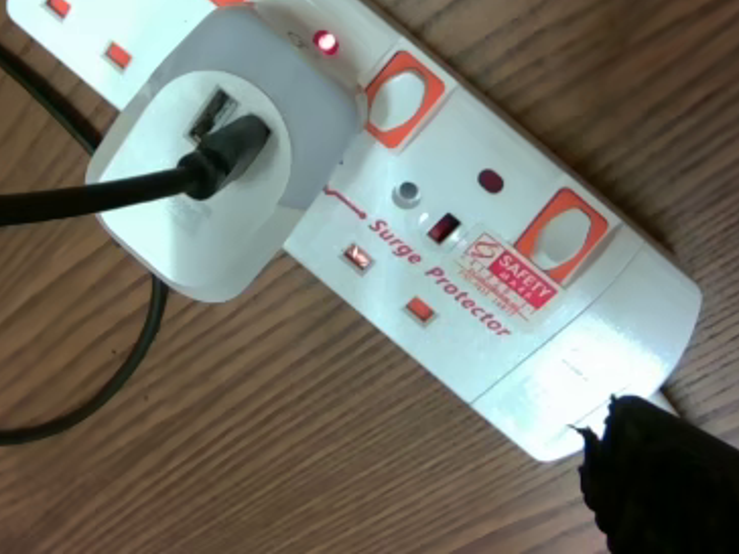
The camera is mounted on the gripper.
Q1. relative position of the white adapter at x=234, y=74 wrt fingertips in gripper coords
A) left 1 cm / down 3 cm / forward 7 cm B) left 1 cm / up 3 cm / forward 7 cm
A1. B) left 1 cm / up 3 cm / forward 7 cm

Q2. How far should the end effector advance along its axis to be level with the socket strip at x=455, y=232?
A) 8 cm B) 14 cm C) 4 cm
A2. A) 8 cm

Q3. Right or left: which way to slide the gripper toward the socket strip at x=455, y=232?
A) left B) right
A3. B) right

